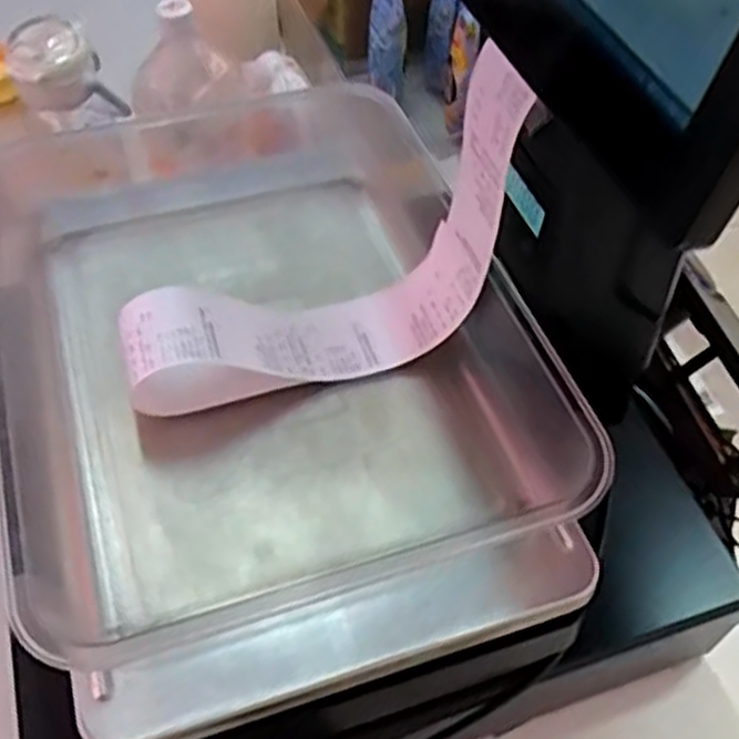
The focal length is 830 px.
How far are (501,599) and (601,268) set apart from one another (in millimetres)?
171

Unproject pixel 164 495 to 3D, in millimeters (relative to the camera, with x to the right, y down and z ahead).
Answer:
(-107, 66, 437)

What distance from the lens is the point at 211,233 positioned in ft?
1.814

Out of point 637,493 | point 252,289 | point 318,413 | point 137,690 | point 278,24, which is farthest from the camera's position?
point 278,24

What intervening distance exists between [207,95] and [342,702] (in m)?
0.483

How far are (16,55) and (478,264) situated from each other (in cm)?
39.9

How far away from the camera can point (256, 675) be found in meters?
0.380

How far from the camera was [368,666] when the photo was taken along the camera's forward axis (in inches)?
15.18

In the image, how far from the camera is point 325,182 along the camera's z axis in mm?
589

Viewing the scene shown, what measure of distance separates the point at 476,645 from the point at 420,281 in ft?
0.689

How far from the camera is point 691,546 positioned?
0.558 metres

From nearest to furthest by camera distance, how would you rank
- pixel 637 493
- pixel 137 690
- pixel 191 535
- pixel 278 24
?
pixel 137 690
pixel 191 535
pixel 637 493
pixel 278 24

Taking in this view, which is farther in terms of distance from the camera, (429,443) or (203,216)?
(203,216)

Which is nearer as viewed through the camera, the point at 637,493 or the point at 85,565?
the point at 85,565

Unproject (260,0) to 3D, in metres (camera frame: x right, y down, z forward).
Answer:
(-0.102, -0.346, 0.787)

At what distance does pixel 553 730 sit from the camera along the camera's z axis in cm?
53.1

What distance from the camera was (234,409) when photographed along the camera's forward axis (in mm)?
467

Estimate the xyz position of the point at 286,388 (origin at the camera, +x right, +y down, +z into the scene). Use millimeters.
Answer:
(-47, 11, 470)

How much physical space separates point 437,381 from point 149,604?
0.636 feet

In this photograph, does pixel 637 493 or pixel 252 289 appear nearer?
pixel 252 289

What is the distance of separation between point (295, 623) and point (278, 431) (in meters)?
0.105

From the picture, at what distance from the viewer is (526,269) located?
437 mm

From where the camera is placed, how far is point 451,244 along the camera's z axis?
1.574ft
